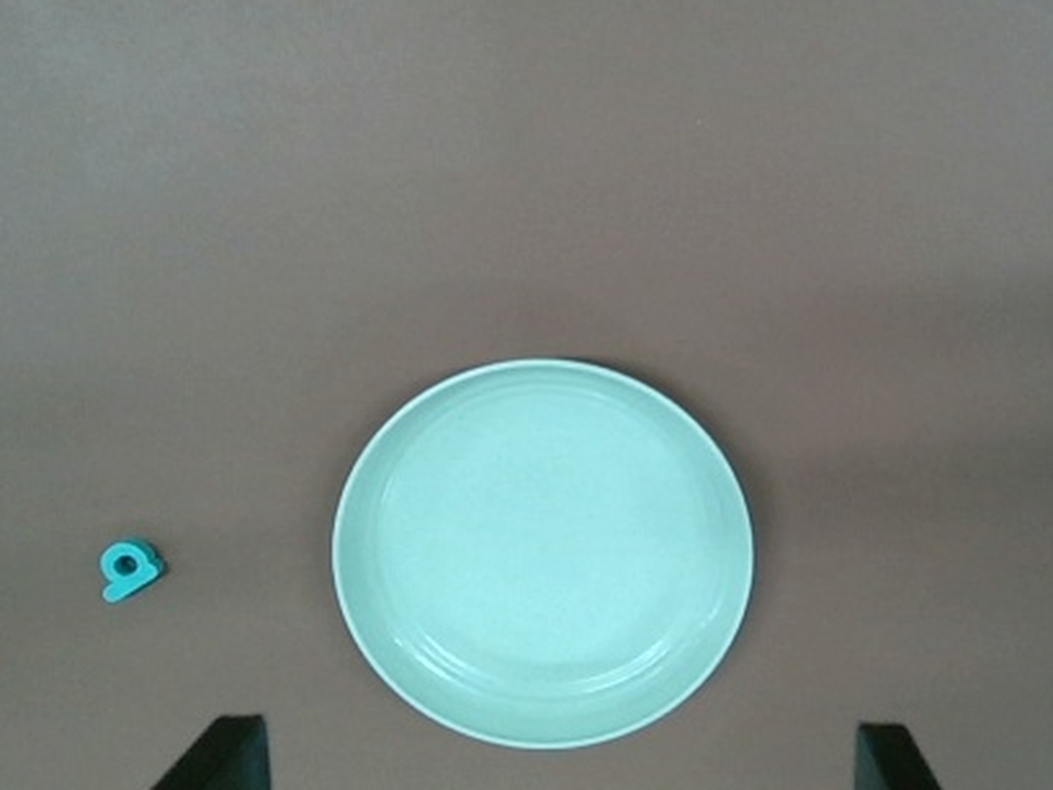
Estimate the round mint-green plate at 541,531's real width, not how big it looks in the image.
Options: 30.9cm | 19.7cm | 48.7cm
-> 19.7cm
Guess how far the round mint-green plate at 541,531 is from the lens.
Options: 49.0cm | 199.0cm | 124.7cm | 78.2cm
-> 49.0cm
